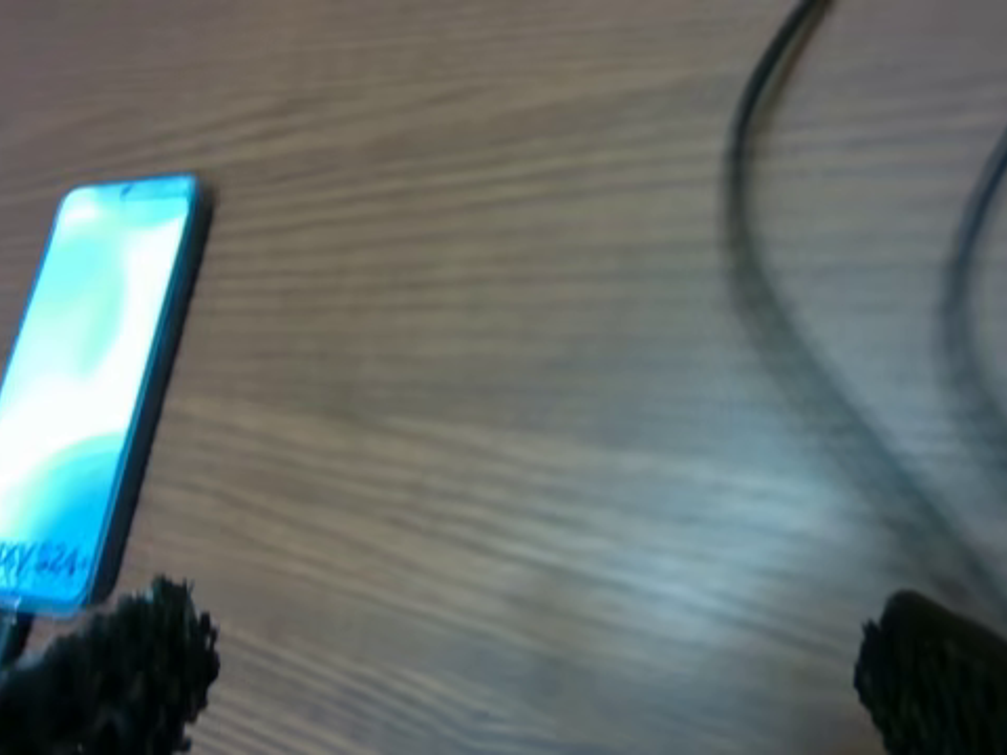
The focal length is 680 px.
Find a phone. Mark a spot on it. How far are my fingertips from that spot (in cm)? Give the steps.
Where the fingertips would meet: pixel (548, 624), depth ≈ 9.5 cm
Phone: pixel (32, 563), depth ≈ 22.6 cm
Forward = object depth - fingertip depth = 22.6 - 9.5 = 13.1 cm
Right of the fingertips ≈ -17.3 cm
Down from the fingertips ≈ 2.8 cm
Distance = √(forward² + right² + down²) = √(13.1² + (-17.3)² + 2.8²) = 21.9 cm
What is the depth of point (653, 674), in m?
0.16
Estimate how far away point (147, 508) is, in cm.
22.8
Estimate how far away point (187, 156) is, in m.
0.27
